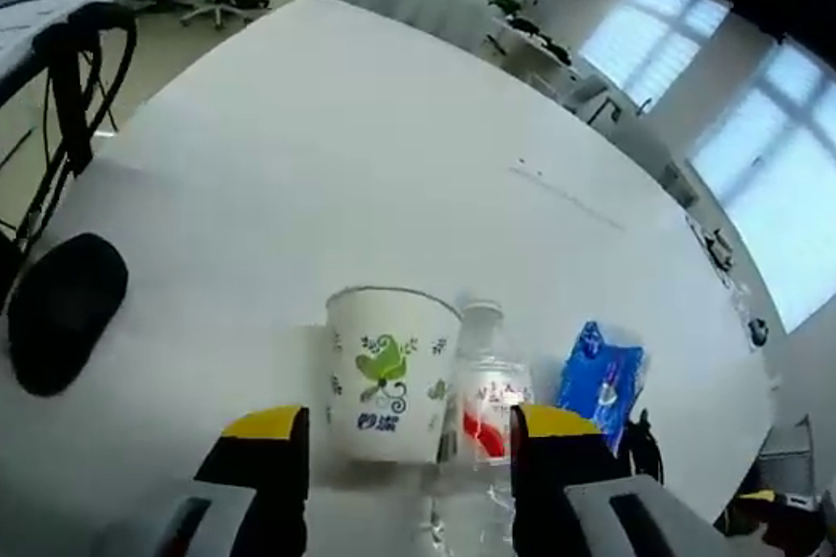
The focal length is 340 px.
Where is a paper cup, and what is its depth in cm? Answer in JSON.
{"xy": [394, 335], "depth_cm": 14.7}
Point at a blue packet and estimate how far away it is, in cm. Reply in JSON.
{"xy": [601, 380], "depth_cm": 22.8}
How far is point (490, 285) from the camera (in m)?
0.28
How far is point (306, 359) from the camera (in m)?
0.18
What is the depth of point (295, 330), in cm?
18.8
